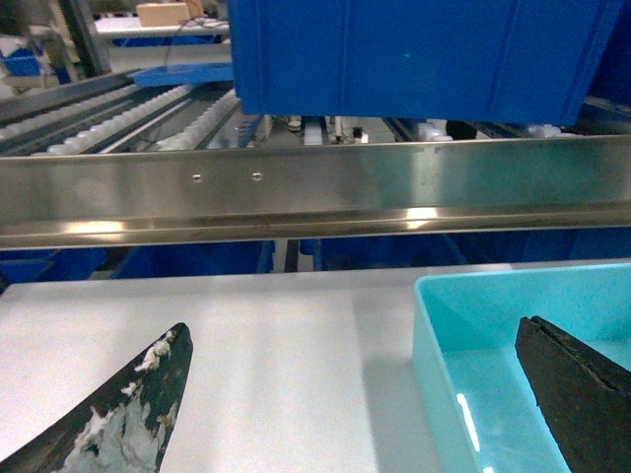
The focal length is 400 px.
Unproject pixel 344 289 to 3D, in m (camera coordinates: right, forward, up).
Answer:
(0.024, 0.480, -0.052)

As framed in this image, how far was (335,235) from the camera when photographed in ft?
1.40

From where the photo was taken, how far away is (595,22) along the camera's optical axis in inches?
17.86

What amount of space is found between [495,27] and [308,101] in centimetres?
23.2

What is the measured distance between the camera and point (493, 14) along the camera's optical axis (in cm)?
44.7

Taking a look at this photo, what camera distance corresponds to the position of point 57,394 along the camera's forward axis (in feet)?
1.25

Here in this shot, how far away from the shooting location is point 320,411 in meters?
0.36

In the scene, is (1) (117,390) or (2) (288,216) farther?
(2) (288,216)

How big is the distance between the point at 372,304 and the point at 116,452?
0.40 m

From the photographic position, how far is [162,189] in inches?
15.75

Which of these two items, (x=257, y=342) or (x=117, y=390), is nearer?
(x=117, y=390)

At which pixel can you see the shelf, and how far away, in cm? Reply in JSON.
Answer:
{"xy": [118, 119], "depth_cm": 70.0}

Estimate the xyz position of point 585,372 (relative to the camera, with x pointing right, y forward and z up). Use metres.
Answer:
(0.052, 0.079, -0.026)

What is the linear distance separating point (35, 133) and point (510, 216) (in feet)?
2.39

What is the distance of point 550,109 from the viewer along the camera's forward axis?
511 mm

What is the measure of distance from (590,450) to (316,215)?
1.165 ft

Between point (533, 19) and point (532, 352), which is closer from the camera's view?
point (532, 352)

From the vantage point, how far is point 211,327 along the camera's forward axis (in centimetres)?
44.1
